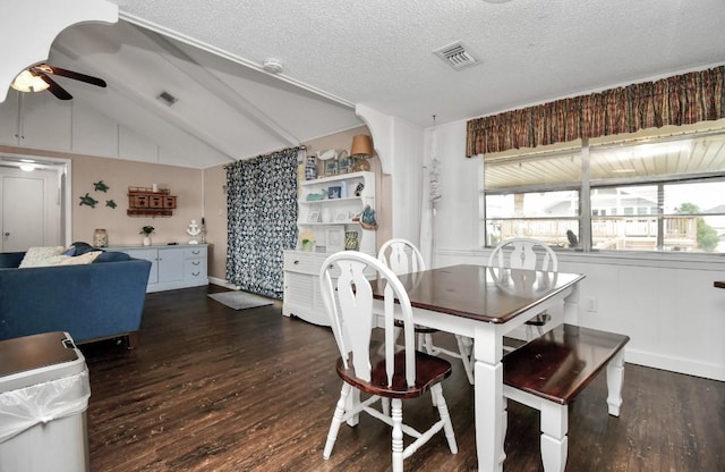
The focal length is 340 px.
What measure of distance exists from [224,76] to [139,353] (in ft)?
10.0

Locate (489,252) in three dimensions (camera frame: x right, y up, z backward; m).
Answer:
(1.34, -0.17, -3.55)

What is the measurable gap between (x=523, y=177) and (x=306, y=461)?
3.14m

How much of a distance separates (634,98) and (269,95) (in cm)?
363

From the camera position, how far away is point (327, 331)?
3.66 metres

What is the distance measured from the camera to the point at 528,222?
3.44 meters

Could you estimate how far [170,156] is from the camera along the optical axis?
643 cm

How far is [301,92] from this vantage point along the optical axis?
12.4 feet

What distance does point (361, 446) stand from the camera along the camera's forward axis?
5.73 ft

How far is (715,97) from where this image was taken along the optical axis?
2.41 metres

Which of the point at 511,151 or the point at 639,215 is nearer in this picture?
the point at 639,215

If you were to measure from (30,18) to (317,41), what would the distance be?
146 cm

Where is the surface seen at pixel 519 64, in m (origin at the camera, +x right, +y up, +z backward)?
(1.16, 1.26, -2.49)

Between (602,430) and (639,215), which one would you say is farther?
(639,215)

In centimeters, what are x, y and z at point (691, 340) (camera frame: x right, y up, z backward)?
(251, -80, -257)

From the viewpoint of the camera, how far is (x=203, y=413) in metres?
2.05

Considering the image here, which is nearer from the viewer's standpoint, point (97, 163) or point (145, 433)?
point (145, 433)

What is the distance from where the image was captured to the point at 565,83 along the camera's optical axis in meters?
2.80

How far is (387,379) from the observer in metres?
1.43

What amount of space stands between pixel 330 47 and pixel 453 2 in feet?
2.81

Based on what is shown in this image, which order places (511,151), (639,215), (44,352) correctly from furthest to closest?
1. (511,151)
2. (639,215)
3. (44,352)

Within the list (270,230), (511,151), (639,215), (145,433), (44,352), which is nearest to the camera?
(44,352)

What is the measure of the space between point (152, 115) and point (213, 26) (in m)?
4.41
